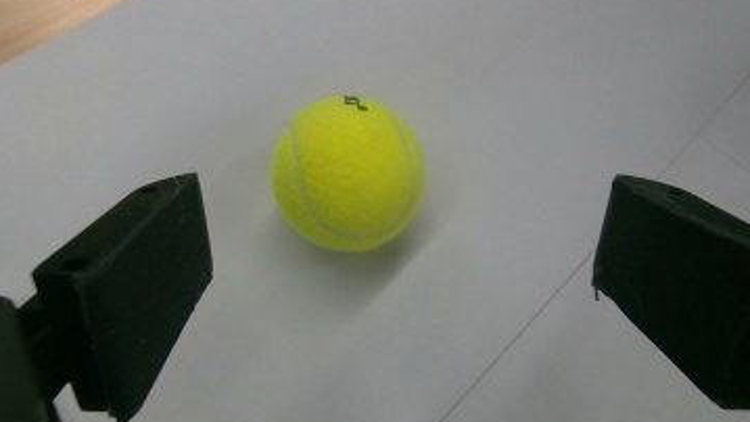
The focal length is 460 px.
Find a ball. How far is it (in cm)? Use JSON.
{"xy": [349, 174], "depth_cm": 16.7}
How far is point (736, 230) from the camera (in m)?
0.070
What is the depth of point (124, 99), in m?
0.248
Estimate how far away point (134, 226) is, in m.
0.074
